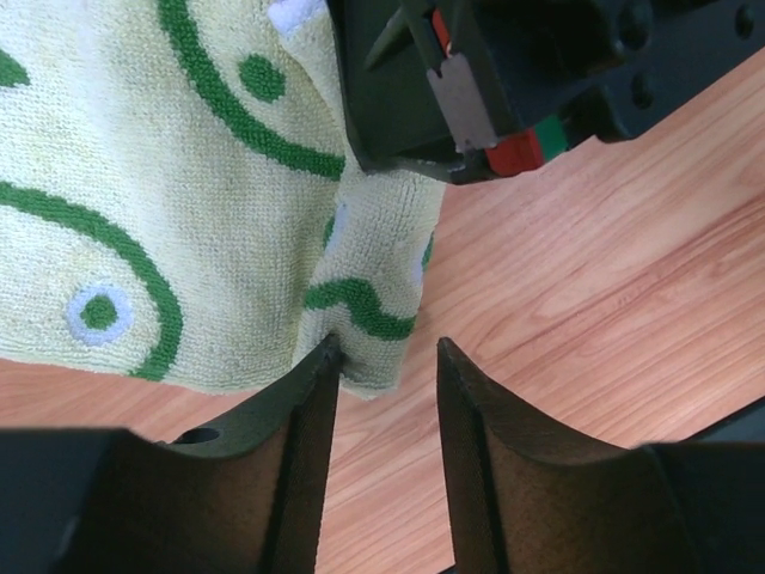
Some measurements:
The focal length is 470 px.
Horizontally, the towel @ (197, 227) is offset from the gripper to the left.
